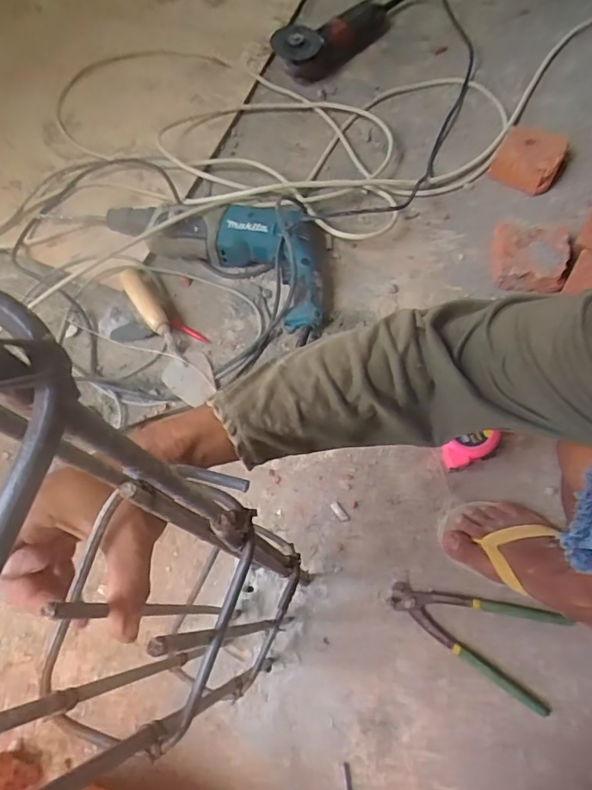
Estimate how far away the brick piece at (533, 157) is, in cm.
95.5
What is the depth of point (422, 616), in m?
0.68
